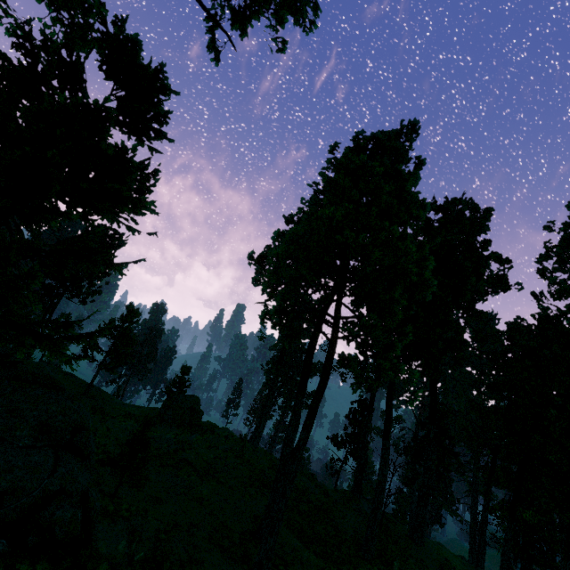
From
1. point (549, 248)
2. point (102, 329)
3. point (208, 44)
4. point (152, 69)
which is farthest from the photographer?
point (549, 248)

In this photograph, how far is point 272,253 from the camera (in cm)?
1457

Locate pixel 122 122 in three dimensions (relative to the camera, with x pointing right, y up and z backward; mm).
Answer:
(-5716, 5716, -10023)

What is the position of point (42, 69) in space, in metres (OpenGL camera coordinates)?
(-6.57, 5.84, -7.71)

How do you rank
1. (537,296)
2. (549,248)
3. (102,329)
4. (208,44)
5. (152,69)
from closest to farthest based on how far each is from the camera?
(102,329)
(152,69)
(208,44)
(537,296)
(549,248)

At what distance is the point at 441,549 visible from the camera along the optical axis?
29047mm

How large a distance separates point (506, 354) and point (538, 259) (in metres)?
18.6

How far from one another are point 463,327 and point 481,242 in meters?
20.8

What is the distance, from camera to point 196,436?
87.7 feet

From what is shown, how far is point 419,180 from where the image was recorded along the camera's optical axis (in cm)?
2264

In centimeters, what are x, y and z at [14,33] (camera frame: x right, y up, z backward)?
(-695, 647, -732)

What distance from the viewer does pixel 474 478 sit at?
68.6 meters

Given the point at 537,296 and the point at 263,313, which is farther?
the point at 537,296

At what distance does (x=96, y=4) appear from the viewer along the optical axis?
8766 millimetres

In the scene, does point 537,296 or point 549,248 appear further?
point 549,248

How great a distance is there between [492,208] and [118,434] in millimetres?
53257

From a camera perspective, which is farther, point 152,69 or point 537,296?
point 537,296

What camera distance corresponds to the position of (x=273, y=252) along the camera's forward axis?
1424cm

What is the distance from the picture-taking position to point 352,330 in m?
13.0

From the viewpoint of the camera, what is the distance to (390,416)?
72.4 ft

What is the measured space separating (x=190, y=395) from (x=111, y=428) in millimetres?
9014

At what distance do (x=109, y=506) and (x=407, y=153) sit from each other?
90.5ft

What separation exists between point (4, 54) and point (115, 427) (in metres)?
29.0
